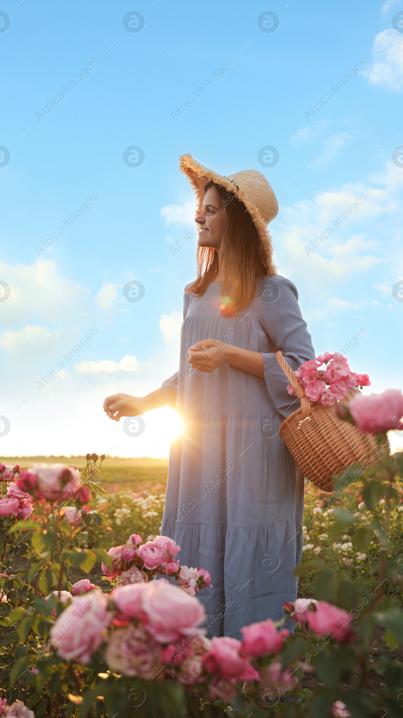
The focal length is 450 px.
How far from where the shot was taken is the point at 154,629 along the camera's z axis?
2.03ft

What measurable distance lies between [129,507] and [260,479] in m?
4.33

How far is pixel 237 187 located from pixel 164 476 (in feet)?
23.4

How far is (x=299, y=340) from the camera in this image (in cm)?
199

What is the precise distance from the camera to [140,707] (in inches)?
26.4

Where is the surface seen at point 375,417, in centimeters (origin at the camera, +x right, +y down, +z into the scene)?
(32, 11, 82)

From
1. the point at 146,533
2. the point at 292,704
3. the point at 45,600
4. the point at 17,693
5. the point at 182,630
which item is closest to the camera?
the point at 182,630

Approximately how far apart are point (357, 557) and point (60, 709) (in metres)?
2.64

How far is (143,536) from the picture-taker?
4.78 meters

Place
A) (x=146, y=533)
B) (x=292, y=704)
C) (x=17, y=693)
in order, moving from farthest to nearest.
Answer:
1. (x=146, y=533)
2. (x=17, y=693)
3. (x=292, y=704)

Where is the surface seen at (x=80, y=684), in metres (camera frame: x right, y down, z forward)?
(-0.27, 0.74, 1.02)

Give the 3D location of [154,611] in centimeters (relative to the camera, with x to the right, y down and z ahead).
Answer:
(-6, 35, 62)

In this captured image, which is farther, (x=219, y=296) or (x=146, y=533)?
(x=146, y=533)

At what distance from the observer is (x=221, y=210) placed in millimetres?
2164

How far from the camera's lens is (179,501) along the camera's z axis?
6.38 feet

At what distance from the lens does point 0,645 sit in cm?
167

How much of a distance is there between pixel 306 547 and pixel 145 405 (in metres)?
2.55

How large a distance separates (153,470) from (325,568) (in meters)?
9.10

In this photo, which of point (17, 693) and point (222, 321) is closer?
point (17, 693)

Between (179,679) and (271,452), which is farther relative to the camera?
(271,452)

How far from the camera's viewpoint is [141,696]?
29.0 inches

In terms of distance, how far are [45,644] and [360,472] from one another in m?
1.15

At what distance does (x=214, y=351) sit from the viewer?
178 centimetres
